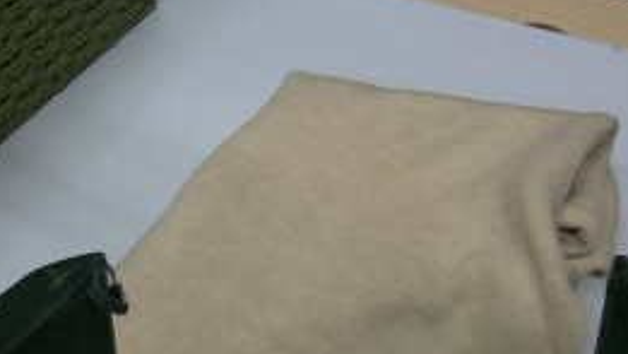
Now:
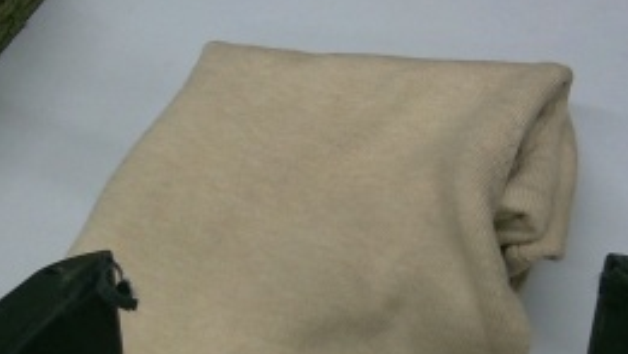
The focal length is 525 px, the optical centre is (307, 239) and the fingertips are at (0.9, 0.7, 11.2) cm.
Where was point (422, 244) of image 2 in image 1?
[486, 246]
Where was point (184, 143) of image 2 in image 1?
[268, 147]
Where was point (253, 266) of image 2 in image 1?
[328, 254]
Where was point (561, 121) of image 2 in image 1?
[606, 167]
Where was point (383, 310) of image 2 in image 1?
[447, 301]
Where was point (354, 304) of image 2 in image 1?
[422, 293]
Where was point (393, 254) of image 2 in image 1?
[459, 253]
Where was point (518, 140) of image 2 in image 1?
[575, 168]
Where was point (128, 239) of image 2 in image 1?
[215, 219]
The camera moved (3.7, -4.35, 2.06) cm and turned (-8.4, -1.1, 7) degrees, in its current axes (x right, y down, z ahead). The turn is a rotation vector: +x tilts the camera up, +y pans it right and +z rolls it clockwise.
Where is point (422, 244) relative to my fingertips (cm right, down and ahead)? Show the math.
Same point in image 1: (486, 246)
Lens distortion: small
With the camera's turn undone = (486, 246) rotated by (8.4, 1.1, -7) degrees = (494, 146)
Disparity in y = 146 − 244 = -98 px
Pixels from centre = 146 − 239 = -93 px
Depth = (focal length × move down − pixels from centre × move ahead) / disparity = (525 × (-4.35) − (-93) × 2.06) / (-98) = (-2283.75 − (-191.58)) / (-98) = -2092.17 / (-98) = 21.3 cm
Right of the camera = (x − centre x) × depth / focal length = (422 − 307) × 21.3 / 525 = 4.7 cm
Down from the camera = (y − centre y) × depth / focal length = (244 − 239) × 21.3 / 525 = 0.2 cm
Offset = (right, down, depth) − fingertips = (4.7, 0.2, 21.3) − (0.9, 0.7, 11.2) = (3.8, -0.5, 10.1) cm
Between the fingers? no
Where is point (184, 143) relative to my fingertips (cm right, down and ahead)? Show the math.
Same point in image 1: (268, 147)
Lens distortion: small
With the camera's turn undone = (268, 147) rotated by (8.4, 1.1, -7) degrees = (261, 70)
Disparity in x = 261 − 184 = 77 px
Pixels from centre = 261 − 307 = -46 px
Depth = (focal length × move right − pixels from centre × move ahead) / disparity = (525 × 3.7 − (-46) × 2.06) / 77 = (1942.5 − (-94.76)) / 77 = 2037.26 / 77 = 26.5 cm
Right of the camera = (x − centre x) × depth / focal length = (184 − 307) × 26.5 / 525 = -6.2 cm
Down from the camera = (y − centre y) × depth / focal length = (143 − 239) × 26.5 / 525 = -4.8 cm
Offset = (right, down, depth) − fingertips = (-6.2, -4.8, 26.5) − (0.9, 0.7, 11.2) = (-7.1, -5.5, 15.3) cm
Between the fingers? no
